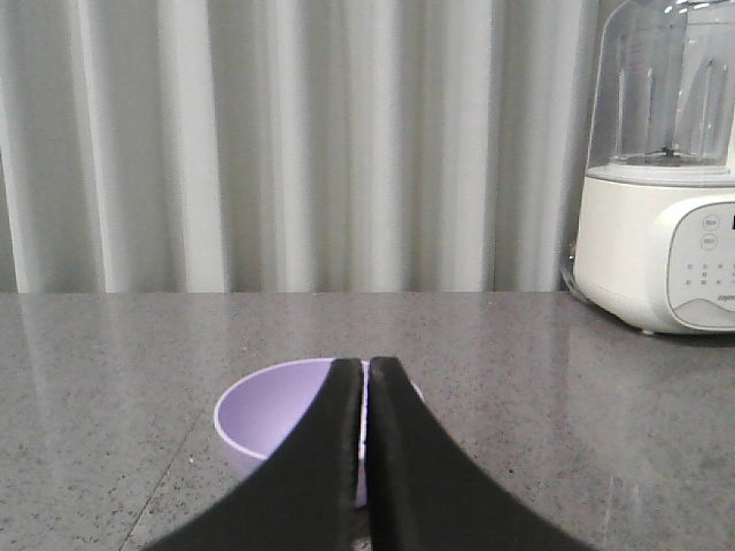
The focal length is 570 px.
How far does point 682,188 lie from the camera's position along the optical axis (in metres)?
0.567

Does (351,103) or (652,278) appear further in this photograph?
(351,103)

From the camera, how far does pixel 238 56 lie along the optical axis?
753 millimetres

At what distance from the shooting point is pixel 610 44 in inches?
27.50

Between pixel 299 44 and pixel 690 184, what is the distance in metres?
0.475

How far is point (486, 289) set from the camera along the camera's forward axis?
2.639ft

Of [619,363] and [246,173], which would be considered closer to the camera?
[619,363]

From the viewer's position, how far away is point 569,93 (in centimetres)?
73.3

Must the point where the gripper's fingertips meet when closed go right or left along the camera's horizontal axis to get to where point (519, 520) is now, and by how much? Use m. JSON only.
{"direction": "right", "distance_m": 0.017}

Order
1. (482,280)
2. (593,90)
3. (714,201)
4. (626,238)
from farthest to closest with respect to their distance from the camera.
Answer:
1. (482,280)
2. (593,90)
3. (626,238)
4. (714,201)

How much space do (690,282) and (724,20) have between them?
277mm

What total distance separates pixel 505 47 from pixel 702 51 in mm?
226

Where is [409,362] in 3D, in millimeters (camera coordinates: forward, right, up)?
(563, 42, -104)

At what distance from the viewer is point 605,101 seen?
2.360ft

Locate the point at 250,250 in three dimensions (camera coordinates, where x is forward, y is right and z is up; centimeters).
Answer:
(81.7, -16.5, 1.0)

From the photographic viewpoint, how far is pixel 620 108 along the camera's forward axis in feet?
2.332

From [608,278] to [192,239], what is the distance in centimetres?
54.1

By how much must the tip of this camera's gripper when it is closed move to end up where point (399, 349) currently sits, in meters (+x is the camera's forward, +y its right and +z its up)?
(0.475, 0.034, -0.066)

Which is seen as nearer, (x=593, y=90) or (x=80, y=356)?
(x=80, y=356)

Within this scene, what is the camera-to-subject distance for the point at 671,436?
429 mm

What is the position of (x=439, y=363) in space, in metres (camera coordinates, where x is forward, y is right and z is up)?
(0.559, 0.071, -0.104)

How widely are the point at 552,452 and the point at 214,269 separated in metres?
0.533

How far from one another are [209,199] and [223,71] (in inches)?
6.58

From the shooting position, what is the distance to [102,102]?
0.745m

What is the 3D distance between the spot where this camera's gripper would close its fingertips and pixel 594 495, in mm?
308

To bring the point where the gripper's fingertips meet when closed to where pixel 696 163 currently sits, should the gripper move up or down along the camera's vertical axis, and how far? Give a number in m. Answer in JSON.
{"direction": "up", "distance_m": 0.131}

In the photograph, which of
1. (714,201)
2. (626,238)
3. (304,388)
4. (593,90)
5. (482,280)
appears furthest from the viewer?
(482,280)
